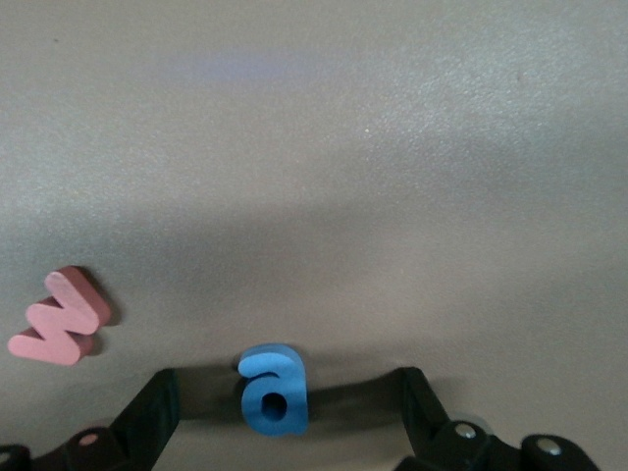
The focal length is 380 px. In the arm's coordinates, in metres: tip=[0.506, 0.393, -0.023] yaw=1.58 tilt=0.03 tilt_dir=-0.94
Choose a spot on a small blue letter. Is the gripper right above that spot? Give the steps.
Small blue letter: pixel (276, 392)
Spot straight below the gripper: (291, 375)
Offset right in the picture ≈ -0.003 m
Offset up in the picture ≈ 0.007 m (as if seen from straight overhead; perspective puts the point's pixel below the landing spot)
Picture right, in the arm's axes = (cos(yaw), sin(yaw)) = (cos(1.58), sin(1.58)) = (-0.009, 1.000)
Picture up, in the arm's axes = (-sin(yaw), cos(yaw)) = (-1.000, -0.009)
Move = offset right × picture right + offset up × picture up = -0.003 × (-0.009, 1.000) + 0.007 × (-1.000, -0.009) = (-0.007, -0.003) m
Target = tip + move = (0.506, 0.393) + (-0.007, -0.003) = (0.499, 0.390) m
Distance to move = √((-0.007)² + (-0.003)²) = 0.008 m
Lined up (within 0.02 m)? 0.008 < 0.02, so yes
